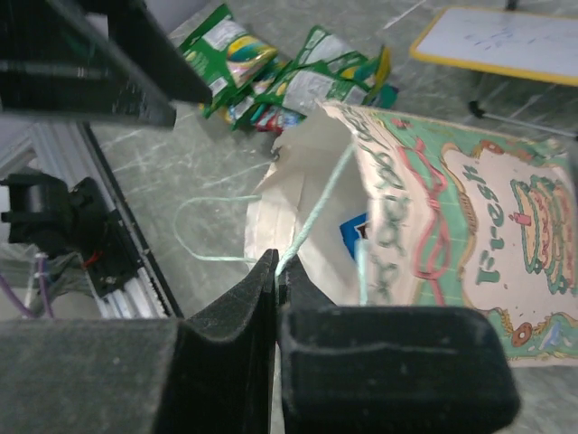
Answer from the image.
the spot at pixel [159, 78] camera distance (inches): 10
the spot at pixel [393, 237] depth (inches): 7
distance between the spot at pixel [62, 118] and the spot at pixel [225, 153] (inches): 14
estimated depth of the spot at pixel [122, 146] (inches): 24
camera-to-spot at pixel [225, 153] distance (inches): 21
the spot at pixel [293, 166] z distance from camera (inches): 14
